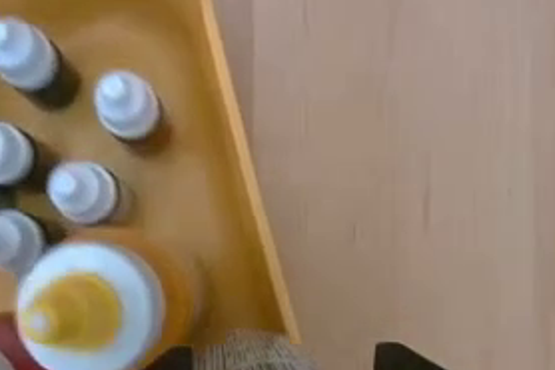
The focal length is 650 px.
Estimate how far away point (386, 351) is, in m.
0.103
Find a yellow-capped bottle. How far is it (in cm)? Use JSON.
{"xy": [108, 293], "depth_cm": 12.9}
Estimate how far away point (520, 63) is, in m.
0.222
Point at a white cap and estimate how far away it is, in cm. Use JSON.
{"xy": [126, 103], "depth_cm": 18.6}
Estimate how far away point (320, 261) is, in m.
0.224
